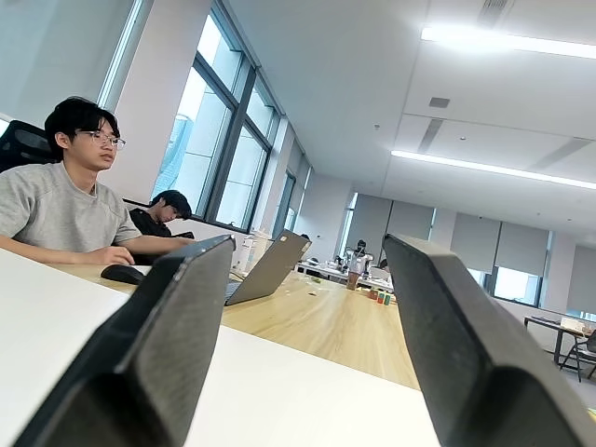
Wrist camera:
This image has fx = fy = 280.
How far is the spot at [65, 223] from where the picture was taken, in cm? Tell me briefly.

Measured from the camera, the spot at [65, 223] is 96.2 cm away.

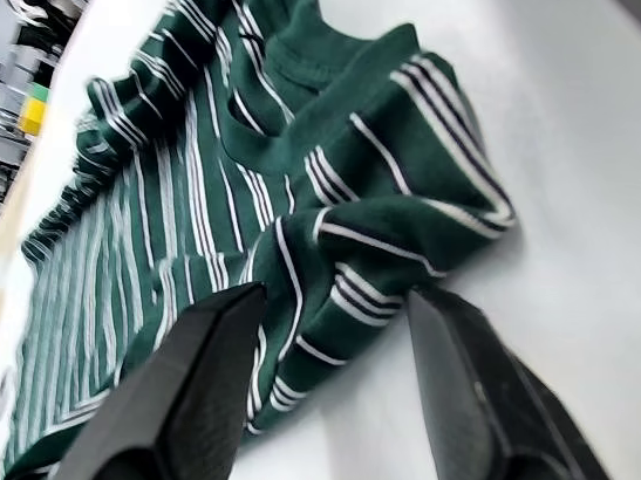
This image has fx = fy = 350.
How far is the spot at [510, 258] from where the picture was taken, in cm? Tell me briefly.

Measured from the camera, the spot at [510, 258] is 8.8 cm away.

